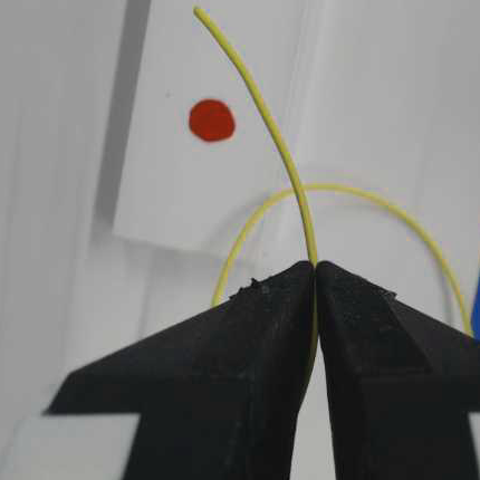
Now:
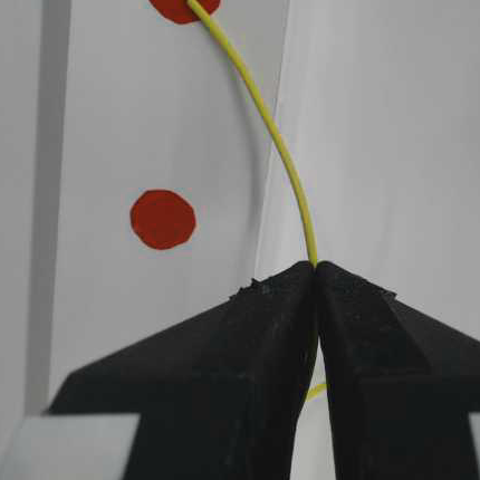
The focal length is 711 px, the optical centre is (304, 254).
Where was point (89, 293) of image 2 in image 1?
[179, 9]
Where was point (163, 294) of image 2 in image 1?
[234, 13]
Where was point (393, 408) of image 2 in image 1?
on the gripper
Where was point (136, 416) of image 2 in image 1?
on the gripper
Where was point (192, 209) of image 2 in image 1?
out of view
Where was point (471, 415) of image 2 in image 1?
on the gripper
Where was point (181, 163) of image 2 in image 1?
out of view
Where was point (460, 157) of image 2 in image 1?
out of view
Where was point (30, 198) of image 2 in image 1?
out of view
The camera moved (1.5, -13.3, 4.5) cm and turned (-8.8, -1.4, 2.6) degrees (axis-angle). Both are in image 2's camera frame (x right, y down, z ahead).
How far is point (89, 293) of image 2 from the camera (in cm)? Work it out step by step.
In image 1: (179, 9)
Lens distortion: small
With the camera's turn undone = (179, 9) rotated by (8.8, 1.4, -2.6) degrees = (175, -114)
Disparity in y = -114 − 293 = -407 px
Pixels from centre = -114 − 254 = -368 px
Depth = (focal length × move down − pixels from centre × move ahead) ÷ disparity = (711 × (-13.3) − (-368) × 4.5) ÷ (-407) = (-9456.3 − (-1656)) ÷ (-407) = -7800.3 ÷ (-407) = 19.2 cm
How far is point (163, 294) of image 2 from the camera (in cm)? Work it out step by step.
In image 1: (234, 13)
Lens distortion: small
With the camera's turn undone = (234, 13) rotated by (8.8, 1.4, -2.6) degrees = (233, -112)
Disparity in y = -112 − 294 = -406 px
Pixels from centre = -112 − 254 = -366 px
Depth = (focal length × move down − pixels from centre × move ahead) ÷ disparity = (711 × (-13.3) − (-366) × 4.5) ÷ (-406) = (-9456.3 − (-1647)) ÷ (-406) = -7809.3 ÷ (-406) = 19.2 cm
